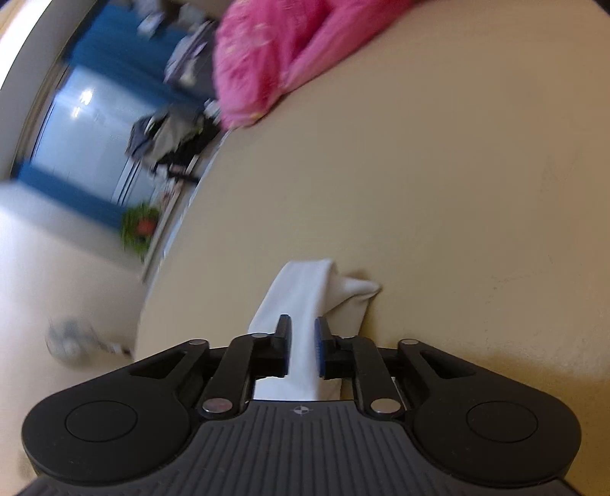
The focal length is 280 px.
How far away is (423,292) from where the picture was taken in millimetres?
147

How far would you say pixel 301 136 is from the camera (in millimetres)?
404

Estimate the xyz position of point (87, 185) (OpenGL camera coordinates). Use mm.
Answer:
(-1967, 633, -2011)

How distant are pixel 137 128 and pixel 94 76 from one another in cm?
92.3

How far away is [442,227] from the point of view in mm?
153

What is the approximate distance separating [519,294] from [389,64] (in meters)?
0.31

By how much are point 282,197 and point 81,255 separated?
2.02m

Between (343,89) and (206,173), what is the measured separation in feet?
3.14

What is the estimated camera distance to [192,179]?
169.6 cm

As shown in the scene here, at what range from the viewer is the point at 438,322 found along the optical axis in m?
0.13

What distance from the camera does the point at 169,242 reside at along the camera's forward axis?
4.169 ft

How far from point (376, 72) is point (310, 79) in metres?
0.29

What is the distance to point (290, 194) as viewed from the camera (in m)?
0.35

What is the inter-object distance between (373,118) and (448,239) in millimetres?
177

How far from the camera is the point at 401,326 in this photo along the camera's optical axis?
150 mm

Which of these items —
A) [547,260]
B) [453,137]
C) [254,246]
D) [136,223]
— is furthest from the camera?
[136,223]

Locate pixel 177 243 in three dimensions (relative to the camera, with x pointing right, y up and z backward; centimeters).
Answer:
(-47.1, 4.5, -101.1)

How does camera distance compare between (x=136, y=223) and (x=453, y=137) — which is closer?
(x=453, y=137)

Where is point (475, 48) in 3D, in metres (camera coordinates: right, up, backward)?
(0.155, 0.185, -0.170)

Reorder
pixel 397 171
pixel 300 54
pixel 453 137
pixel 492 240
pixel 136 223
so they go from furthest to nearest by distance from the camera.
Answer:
pixel 136 223 > pixel 300 54 > pixel 397 171 > pixel 453 137 > pixel 492 240

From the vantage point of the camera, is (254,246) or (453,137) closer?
(453,137)

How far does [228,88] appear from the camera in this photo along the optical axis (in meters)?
0.78
